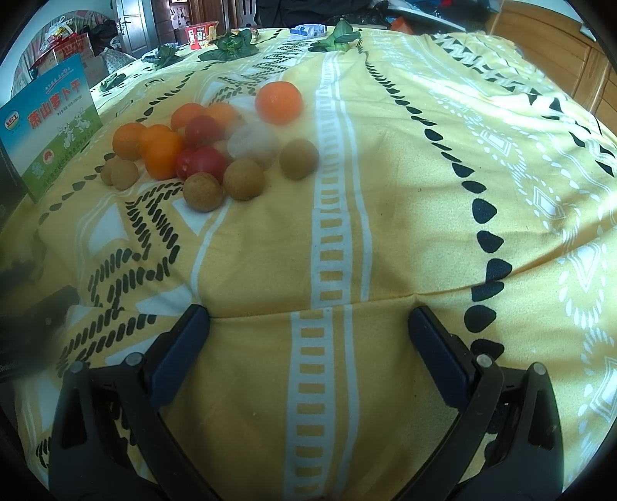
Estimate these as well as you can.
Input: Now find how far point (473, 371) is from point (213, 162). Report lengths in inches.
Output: It comes to 6.4 in.
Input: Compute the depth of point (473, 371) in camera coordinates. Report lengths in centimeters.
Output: That's 5.4 cm.
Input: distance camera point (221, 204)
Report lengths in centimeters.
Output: The camera is 12.8 cm from point (221, 204).
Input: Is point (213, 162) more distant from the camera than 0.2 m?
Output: no
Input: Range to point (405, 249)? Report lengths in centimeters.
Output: Close to 9.7 cm.
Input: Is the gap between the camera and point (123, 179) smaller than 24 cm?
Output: yes
